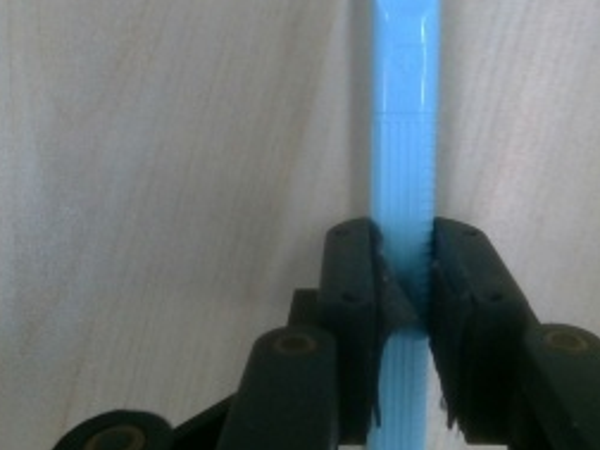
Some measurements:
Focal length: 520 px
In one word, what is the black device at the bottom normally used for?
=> Gripping
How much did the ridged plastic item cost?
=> I can't tell its price from the photo.
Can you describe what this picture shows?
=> Two black gripper fingers are closed around a long, ridged, light blue plastic object above a pale wood-grain surface.
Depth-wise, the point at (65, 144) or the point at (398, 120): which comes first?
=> The point at (398, 120).
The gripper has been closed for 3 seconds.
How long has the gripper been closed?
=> It has been closed for 3 seconds.
